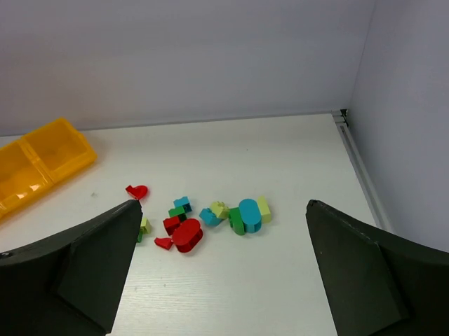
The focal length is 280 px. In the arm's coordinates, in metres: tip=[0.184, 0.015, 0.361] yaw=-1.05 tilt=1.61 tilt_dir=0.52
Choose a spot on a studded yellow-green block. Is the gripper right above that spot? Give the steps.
Studded yellow-green block: at (265, 213)
Where the gripper would land: below the picture
Gap right in the picture ≈ 0.045 m
Gap up in the picture ≈ 0.216 m
Picture right, in the arm's axes = (cos(yaw), sin(yaw)) = (cos(-1.05), sin(-1.05)) = (0.498, -0.867)
Picture up, in the arm's axes = (-sin(yaw), cos(yaw)) = (0.867, 0.498)
Move = gap right · picture right + gap up · picture up = 0.045 · (0.498, -0.867) + 0.216 · (0.867, 0.498) = (0.210, 0.069) m
Goal = tip + move = (0.184, 0.015) + (0.210, 0.069) = (0.394, 0.084) m
Length of the move = √(0.210² + 0.069²) = 0.221 m
Lined up (within 0.02 m)? 0.221 ≥ 0.02, so no
